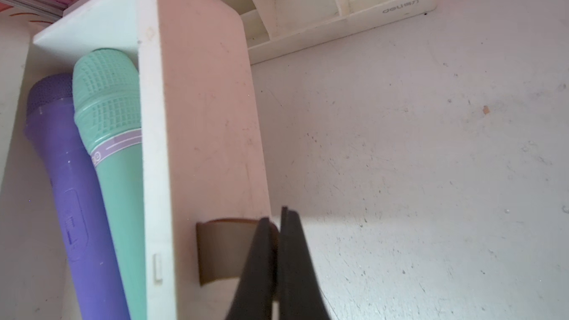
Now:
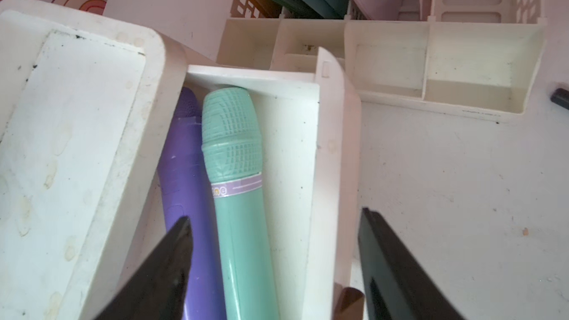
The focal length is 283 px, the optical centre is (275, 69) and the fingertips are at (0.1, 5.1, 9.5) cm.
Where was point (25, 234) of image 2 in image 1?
out of view
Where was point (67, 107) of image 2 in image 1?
out of view
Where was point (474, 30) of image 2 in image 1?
out of view
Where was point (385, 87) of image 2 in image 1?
[307, 23]
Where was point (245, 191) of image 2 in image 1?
[121, 148]
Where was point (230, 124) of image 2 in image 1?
[94, 83]
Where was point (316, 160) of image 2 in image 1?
[140, 58]
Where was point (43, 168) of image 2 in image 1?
out of view
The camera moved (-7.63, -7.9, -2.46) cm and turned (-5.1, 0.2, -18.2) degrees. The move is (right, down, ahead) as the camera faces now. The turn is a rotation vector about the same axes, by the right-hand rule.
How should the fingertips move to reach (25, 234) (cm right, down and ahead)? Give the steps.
Match in image 1: out of view, so can't triangulate
Estimated depth ≈ 20.7 cm
Right of the camera ≈ -18.3 cm
Down from the camera ≈ 11.3 cm
Offset = (right, down, depth) − fingertips = (-18.3, 11.3, 20.7) − (0.1, 5.1, 9.5) = (-18.4, 6.2, 11.2) cm
Between the fingers? no
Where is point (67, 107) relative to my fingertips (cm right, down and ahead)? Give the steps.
Match in image 1: out of view, so can't triangulate
Estimated depth ≈ 22.7 cm
Right of the camera ≈ -16.7 cm
Down from the camera ≈ 2.8 cm
Offset = (right, down, depth) − fingertips = (-16.7, 2.8, 22.7) − (0.1, 5.1, 9.5) = (-16.8, -2.3, 13.2) cm
Between the fingers? no
